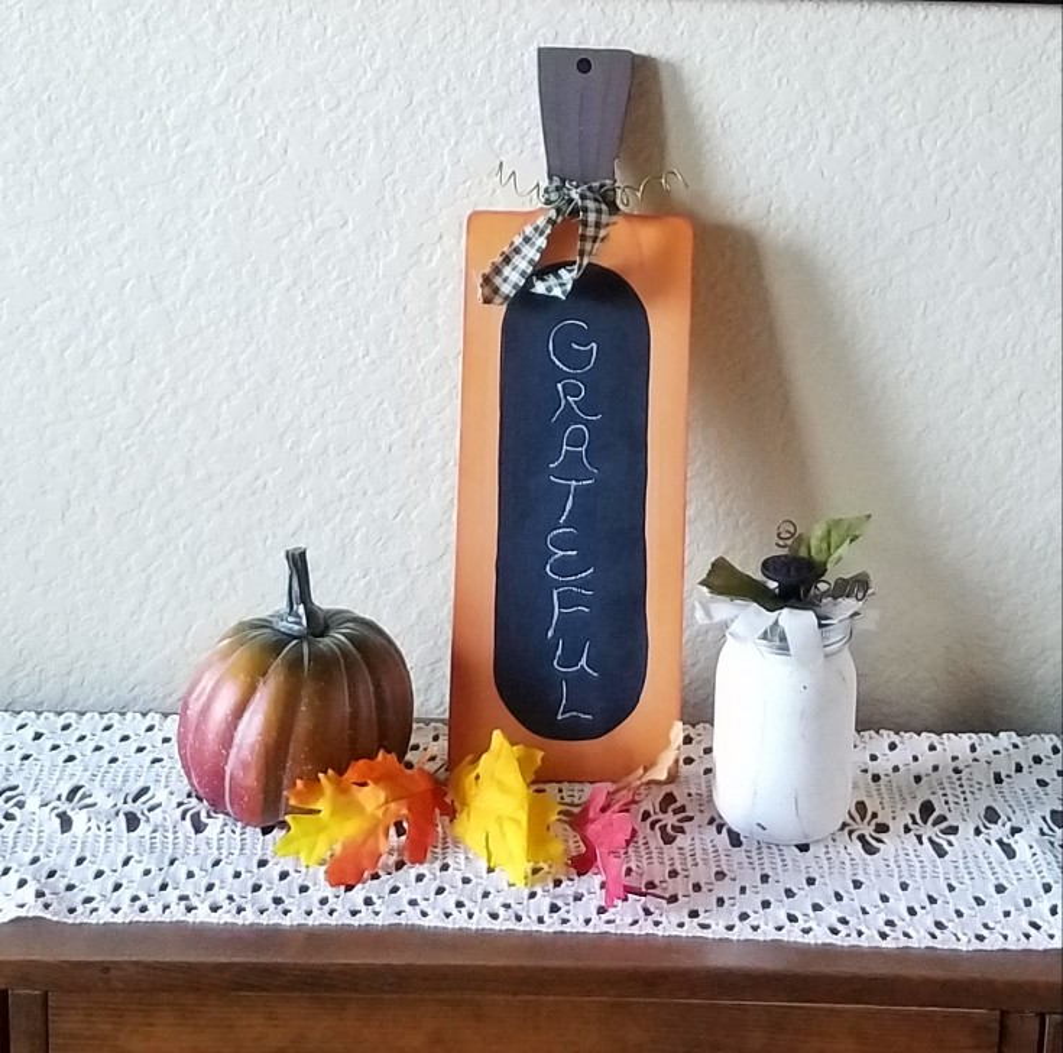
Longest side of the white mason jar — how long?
It measures roughly 0.4 ft.

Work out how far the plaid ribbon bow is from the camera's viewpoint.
It's roughly 4.4 ft from the lens.

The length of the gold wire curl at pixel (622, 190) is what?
Roughly 0.4 ft.

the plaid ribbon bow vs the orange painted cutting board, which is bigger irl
The orange painted cutting board.

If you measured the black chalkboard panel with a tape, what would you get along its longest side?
Somewhere around 1.0 ft.

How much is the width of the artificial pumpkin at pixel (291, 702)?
About 0.5 ft across.

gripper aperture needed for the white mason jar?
Roughly 0.3 ft.

